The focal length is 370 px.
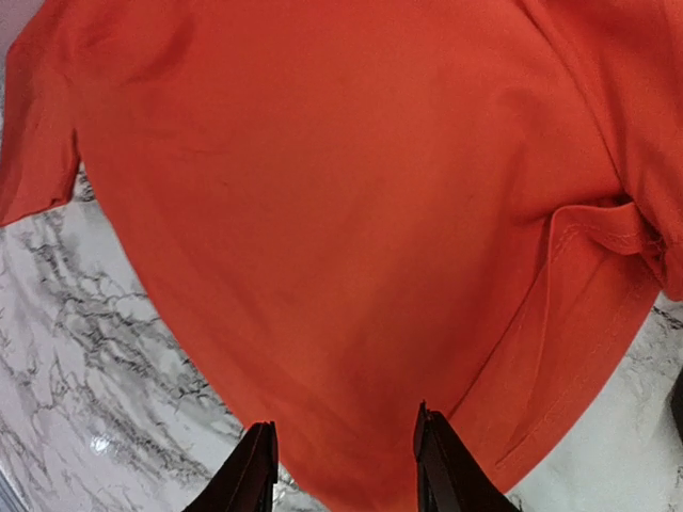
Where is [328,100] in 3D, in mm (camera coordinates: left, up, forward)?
(2, 72, 164)

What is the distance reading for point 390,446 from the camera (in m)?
0.148

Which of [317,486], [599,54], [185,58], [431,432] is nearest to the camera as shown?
[431,432]

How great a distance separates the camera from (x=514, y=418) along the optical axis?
0.440ft

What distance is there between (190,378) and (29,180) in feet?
0.746

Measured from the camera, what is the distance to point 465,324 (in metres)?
0.143

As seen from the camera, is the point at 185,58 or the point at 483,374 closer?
the point at 483,374

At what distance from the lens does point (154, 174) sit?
0.622ft

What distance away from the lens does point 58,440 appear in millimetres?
215

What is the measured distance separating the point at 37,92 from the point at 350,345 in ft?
1.085

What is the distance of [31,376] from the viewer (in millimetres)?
226

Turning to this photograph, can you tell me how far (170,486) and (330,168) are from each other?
0.686 feet

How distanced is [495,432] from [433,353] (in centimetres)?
4.6

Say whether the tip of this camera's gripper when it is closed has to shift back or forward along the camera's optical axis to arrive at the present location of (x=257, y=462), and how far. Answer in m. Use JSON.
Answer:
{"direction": "back", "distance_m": 0.020}

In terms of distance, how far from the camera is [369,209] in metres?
0.157

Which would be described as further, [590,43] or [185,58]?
[185,58]

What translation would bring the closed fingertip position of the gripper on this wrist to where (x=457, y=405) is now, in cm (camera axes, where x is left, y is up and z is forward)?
(-5.2, -1.3, 4.8)

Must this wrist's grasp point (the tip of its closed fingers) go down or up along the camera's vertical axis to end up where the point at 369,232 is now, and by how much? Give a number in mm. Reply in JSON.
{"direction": "up", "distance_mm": 61}

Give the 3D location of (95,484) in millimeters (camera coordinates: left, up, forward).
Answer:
(181, -176, 202)

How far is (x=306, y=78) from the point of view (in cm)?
16.9

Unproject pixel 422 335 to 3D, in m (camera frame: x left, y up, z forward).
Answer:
(-0.037, -0.034, 0.148)

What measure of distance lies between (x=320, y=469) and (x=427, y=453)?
0.313 feet

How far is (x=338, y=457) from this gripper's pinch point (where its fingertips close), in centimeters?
7.3

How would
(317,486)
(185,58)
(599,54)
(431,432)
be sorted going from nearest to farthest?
(431,432) < (599,54) < (317,486) < (185,58)

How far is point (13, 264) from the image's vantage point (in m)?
0.240

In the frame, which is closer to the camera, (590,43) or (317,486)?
(590,43)
